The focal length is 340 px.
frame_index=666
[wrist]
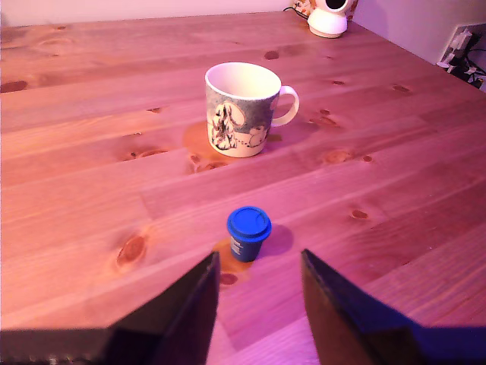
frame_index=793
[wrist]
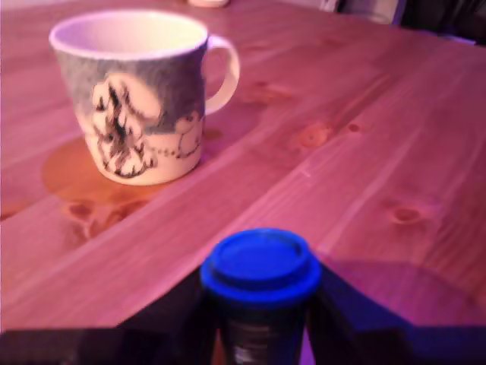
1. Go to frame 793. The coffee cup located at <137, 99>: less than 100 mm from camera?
no
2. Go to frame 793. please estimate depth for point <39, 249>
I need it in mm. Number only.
170
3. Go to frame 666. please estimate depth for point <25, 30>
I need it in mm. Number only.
587
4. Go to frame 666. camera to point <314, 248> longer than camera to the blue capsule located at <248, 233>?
yes
